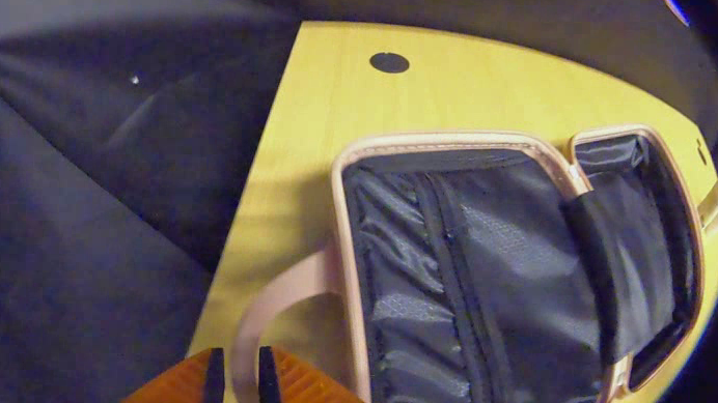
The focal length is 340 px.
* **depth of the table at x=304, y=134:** 32.6 cm
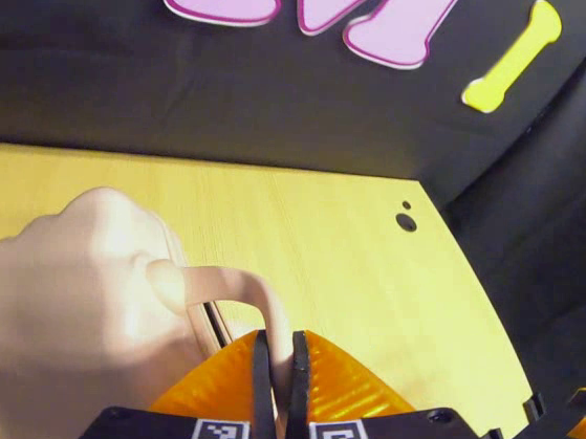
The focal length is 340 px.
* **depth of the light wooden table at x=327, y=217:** 64.7 cm
